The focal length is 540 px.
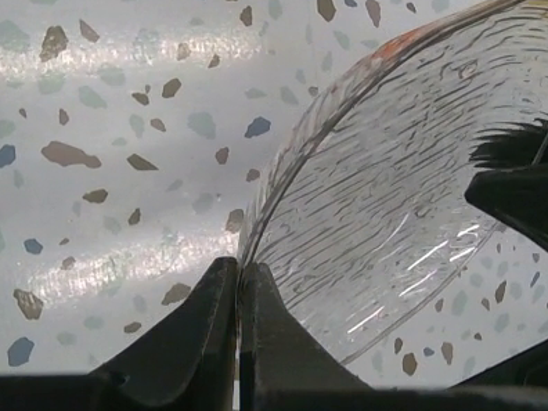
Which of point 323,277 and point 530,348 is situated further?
point 530,348

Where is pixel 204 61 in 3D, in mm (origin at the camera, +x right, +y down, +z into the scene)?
(-42, -87, 321)

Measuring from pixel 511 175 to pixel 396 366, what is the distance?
25.9 centimetres

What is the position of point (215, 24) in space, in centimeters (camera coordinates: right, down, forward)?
(-3.6, -11.0, 32.2)

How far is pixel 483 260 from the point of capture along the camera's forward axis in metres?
0.454

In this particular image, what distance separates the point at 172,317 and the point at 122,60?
0.764 ft

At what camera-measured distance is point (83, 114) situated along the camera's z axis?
0.292 meters

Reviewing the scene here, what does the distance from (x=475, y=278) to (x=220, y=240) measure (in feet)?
0.768

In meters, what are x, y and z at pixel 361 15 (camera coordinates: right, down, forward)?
(0.062, -0.133, 0.372)

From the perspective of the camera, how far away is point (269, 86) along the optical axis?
1.127 ft

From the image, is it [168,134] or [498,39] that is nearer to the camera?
[498,39]

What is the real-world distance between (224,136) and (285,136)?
4.3 centimetres

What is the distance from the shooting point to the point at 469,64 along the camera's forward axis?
0.164 meters

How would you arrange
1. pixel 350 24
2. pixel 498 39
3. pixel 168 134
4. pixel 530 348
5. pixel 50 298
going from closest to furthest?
pixel 498 39
pixel 50 298
pixel 168 134
pixel 350 24
pixel 530 348

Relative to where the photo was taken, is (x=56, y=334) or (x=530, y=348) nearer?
(x=56, y=334)

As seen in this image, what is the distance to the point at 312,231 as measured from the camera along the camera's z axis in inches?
6.86

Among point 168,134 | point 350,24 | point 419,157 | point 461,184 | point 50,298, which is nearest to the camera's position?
point 419,157

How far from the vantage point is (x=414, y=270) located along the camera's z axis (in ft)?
0.720

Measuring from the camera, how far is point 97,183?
0.299m

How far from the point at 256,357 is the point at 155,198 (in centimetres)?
24.4

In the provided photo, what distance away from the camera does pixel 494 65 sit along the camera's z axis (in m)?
0.171

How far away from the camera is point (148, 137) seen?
0.310 meters

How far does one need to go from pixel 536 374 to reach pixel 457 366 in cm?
9.4
